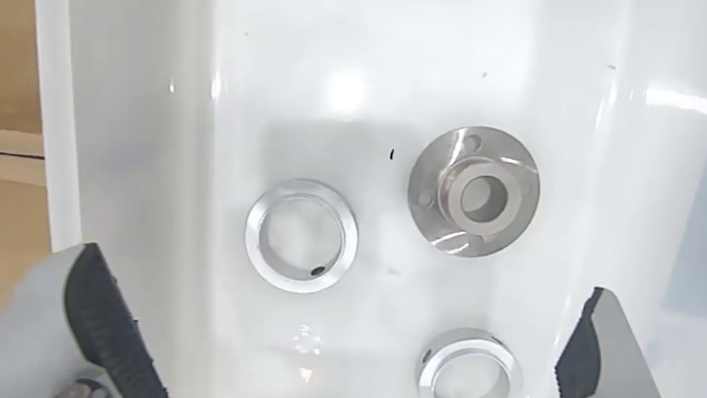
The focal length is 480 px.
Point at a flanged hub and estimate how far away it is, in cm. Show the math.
Position in the image: (473, 206)
Edge pixels: (408, 185), (538, 198)
Size in the image = sqrt((538 - 408)^2 + (198 - 185)^2) = 131 px
Real size ≈ 5.4 cm
Depth = focal length * real size / size in the image = 480 * 5.4 / 131 = 19.8 cm
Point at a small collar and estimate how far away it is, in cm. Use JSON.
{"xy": [468, 373], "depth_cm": 23.0}
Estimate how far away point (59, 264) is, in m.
0.092
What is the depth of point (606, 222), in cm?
21.5
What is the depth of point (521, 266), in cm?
22.2
